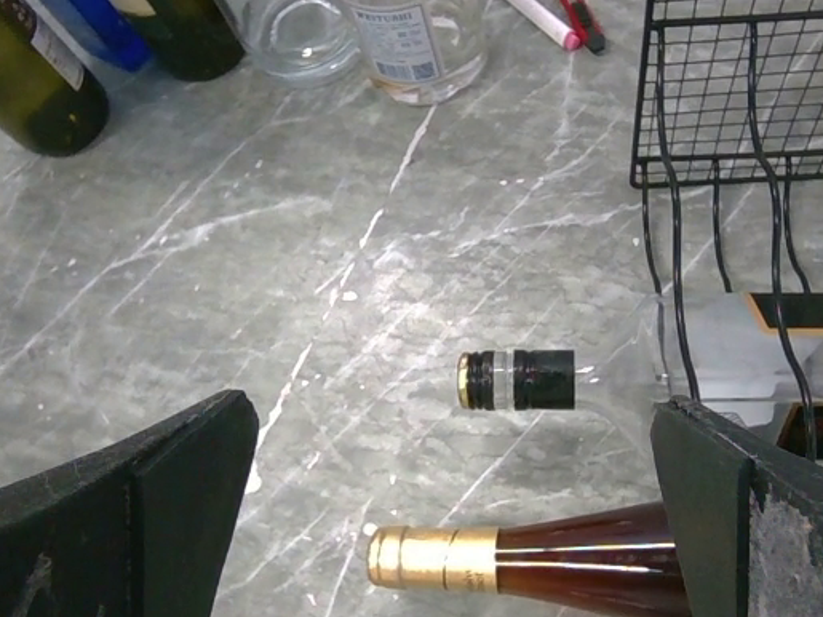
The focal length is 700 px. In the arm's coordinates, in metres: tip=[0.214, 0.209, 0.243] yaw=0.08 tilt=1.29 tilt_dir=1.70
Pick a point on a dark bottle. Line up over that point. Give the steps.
Dark bottle: at (587, 561)
Going straight down, the gripper lands at: (529, 529)
Gap right in the image ≈ 0.025 m
Gap up in the image ≈ -0.015 m
Image right, in the arm's axes = (cos(yaw), sin(yaw)) = (cos(0.08), sin(0.08)) = (0.997, 0.080)
Image up, in the arm's axes = (-sin(yaw), cos(yaw)) = (-0.080, 0.997)
Move = gap right × image right + gap up × image up = 0.025 × (0.997, 0.080) + (-0.015) × (-0.080, 0.997) = (0.026, -0.013) m
Target = tip + move = (0.214, 0.209) + (0.026, -0.013) = (0.240, 0.196) m
Distance to move = √(0.026² + (-0.013)²) = 0.029 m
Lined up already (within 0.02 m)? 0.029 ≥ 0.02, so no
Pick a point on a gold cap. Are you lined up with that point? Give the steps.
Gold cap: at (425, 560)
Going straight down, the gripper lands at: (529, 529)
Gap right in the image ≈ -0.048 m
Gap up in the image ≈ -0.013 m
Image right, in the arm's axes = (cos(yaw), sin(yaw)) = (cos(0.08), sin(0.08)) = (0.997, 0.080)
Image up, in the arm's axes = (-sin(yaw), cos(yaw)) = (-0.080, 0.997)
Move = gap right × image right + gap up × image up = -0.048 × (0.997, 0.080) + (-0.013) × (-0.080, 0.997) = (-0.047, -0.017) m
Target = tip + move = (0.214, 0.209) + (-0.047, -0.017) = (0.167, 0.192) m
Distance to move = √((-0.047)² + (-0.017)²) = 0.050 m
Lined up (within 0.02 m)? 0.050 ≥ 0.02, so no
